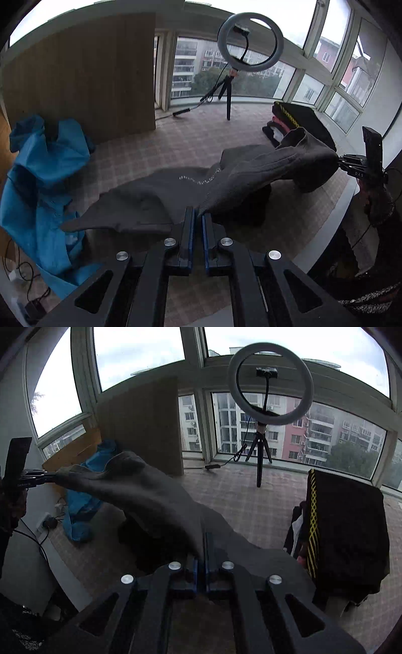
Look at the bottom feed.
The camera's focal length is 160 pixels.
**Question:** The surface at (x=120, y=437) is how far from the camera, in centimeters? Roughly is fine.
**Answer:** 68

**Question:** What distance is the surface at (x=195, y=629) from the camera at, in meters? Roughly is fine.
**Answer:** 0.21

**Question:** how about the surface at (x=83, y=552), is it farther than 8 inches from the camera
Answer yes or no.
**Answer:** yes

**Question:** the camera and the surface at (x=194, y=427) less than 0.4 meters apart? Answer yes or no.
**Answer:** no

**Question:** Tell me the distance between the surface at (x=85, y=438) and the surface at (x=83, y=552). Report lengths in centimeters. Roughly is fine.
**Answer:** 68

